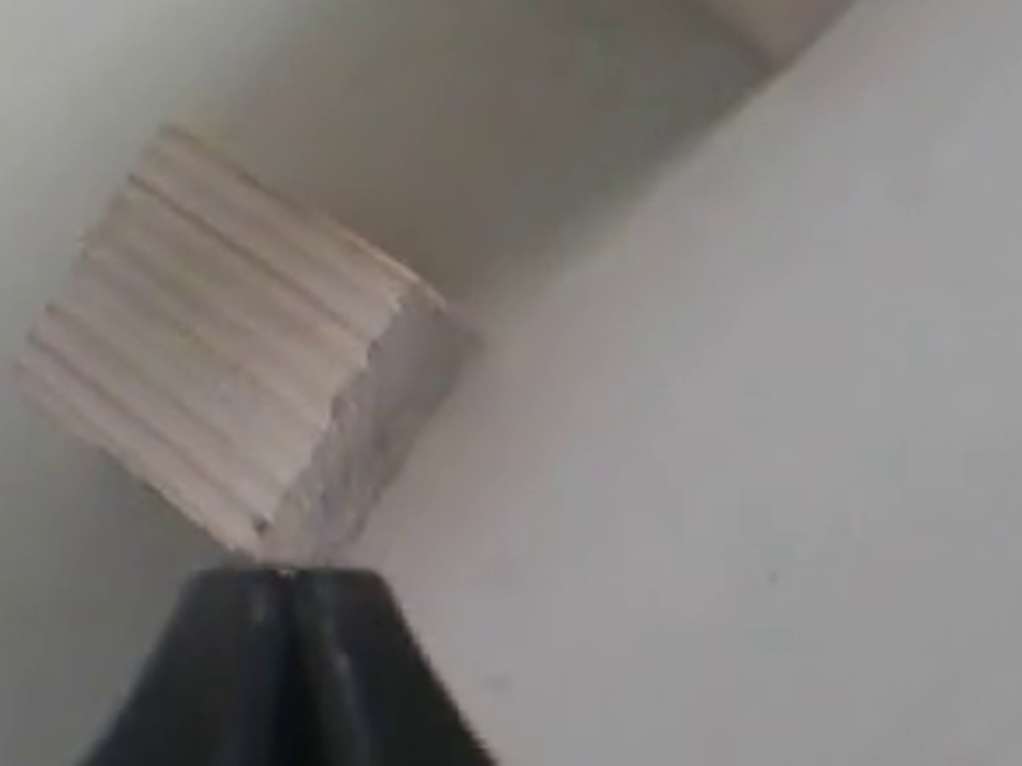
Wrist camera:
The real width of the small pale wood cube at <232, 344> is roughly 0.06 meters.
